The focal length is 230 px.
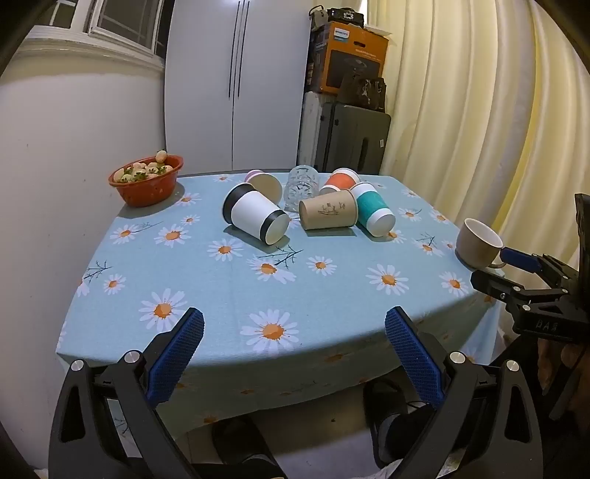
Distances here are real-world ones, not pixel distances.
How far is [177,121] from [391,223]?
1.607 meters

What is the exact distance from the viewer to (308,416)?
475 mm

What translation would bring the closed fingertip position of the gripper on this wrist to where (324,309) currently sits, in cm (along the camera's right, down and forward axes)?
(3.4, 4.0, 13.4)

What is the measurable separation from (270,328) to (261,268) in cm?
9.7

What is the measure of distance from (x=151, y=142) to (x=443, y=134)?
1714 mm

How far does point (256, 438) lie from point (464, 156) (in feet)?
4.289

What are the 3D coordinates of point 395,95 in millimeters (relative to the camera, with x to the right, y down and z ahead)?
(635, -965, 1116)

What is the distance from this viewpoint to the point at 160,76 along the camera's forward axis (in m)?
1.026

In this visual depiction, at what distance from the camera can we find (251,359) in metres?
0.205

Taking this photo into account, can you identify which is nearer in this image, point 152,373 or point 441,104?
point 152,373

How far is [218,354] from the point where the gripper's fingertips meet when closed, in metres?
0.129

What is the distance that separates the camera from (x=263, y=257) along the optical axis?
1.075 feet

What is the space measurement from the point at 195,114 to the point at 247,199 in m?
1.447

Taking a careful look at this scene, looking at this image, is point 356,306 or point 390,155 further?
point 390,155

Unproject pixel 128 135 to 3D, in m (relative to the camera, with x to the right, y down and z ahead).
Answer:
(-0.833, -0.555, 0.795)

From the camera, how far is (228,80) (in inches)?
47.83

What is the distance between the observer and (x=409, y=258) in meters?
0.361

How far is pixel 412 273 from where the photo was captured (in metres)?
0.332

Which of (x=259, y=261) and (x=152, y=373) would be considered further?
(x=259, y=261)

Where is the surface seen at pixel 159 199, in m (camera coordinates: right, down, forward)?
(-0.296, -0.104, 0.423)

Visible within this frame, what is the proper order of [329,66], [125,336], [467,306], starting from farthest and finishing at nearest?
[329,66]
[467,306]
[125,336]

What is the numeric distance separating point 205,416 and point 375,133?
1.500 meters

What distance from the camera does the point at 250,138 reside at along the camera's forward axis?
5.048ft

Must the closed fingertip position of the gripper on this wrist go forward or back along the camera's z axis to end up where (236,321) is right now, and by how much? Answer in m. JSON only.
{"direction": "forward", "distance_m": 0.107}

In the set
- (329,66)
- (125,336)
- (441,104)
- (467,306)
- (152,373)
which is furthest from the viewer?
(329,66)

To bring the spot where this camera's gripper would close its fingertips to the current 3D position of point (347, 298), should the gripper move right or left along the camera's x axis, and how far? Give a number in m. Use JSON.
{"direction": "right", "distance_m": 0.066}

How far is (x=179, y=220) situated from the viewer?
0.382 metres
